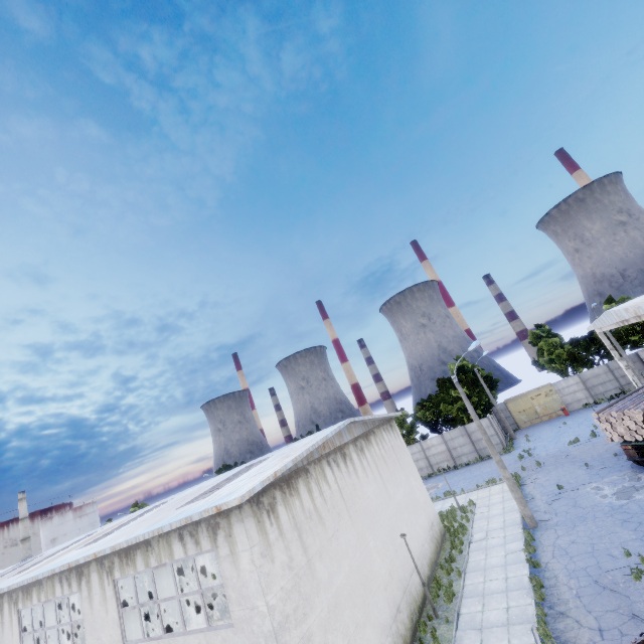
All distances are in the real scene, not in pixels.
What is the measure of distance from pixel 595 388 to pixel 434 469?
2126 centimetres

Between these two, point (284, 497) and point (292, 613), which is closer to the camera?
point (292, 613)

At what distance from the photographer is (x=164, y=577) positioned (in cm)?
3303

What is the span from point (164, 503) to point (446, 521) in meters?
18.7

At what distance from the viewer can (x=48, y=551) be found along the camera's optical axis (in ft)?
84.9

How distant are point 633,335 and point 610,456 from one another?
986 inches

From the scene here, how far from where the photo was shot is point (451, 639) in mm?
12453

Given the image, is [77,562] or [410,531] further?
[410,531]

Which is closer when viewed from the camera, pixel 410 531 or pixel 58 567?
pixel 58 567

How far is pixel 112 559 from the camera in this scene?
1204 cm

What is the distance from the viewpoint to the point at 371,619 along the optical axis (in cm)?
1179

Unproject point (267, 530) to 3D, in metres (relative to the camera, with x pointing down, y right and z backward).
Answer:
(6.45, -1.69, -9.95)

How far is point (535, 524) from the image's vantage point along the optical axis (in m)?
17.6

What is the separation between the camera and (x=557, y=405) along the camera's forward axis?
130ft

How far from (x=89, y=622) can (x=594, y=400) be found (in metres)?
47.8

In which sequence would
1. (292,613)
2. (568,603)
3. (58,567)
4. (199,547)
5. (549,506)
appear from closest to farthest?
(292,613)
(199,547)
(568,603)
(58,567)
(549,506)

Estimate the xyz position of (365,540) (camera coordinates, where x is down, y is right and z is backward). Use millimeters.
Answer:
(9378, 1876, -13797)

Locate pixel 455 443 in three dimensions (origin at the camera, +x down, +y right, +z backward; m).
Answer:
(13.89, 15.27, -36.88)

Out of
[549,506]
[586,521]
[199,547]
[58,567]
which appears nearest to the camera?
[199,547]

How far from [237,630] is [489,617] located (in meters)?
10.2

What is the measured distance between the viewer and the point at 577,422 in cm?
3381

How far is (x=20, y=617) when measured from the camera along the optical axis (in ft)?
48.6

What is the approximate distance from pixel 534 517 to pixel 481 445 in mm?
17770
